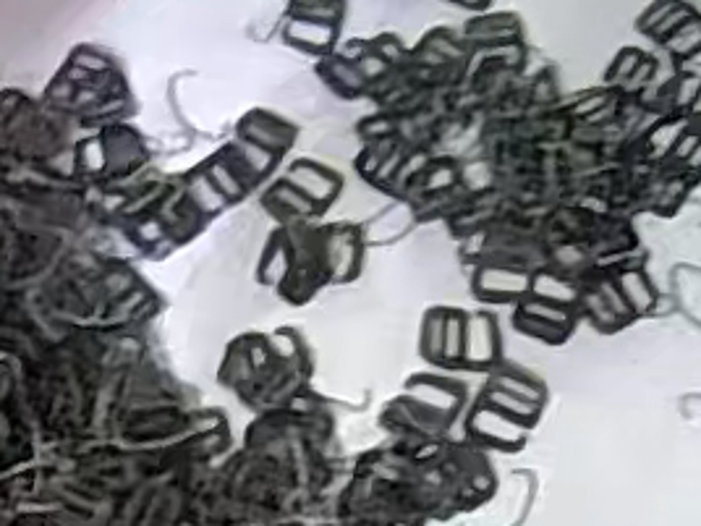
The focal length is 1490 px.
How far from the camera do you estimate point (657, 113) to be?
2.061 ft

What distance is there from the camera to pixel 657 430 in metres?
0.575

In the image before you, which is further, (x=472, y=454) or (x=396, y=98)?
(x=396, y=98)

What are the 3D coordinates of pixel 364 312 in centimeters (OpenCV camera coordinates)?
(0.6, 2.0, 60.0)

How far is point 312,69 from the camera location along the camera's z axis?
0.646 m

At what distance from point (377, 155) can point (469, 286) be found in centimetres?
7.0

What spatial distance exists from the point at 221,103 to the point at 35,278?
116 mm

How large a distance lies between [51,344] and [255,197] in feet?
0.352

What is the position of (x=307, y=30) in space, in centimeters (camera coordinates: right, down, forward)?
(-1.9, -10.3, 65.5)

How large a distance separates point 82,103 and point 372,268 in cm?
15.0

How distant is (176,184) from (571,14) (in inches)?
7.44

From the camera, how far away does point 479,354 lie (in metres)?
0.591

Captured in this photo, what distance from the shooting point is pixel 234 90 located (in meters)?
0.645

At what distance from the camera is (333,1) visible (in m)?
0.659

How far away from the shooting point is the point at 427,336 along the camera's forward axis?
0.595 metres

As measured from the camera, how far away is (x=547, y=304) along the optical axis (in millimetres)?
595

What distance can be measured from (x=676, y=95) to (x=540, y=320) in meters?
0.120

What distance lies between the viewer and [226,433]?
57.4 centimetres

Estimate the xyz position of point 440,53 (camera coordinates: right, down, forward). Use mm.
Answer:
(39, -90, 640)
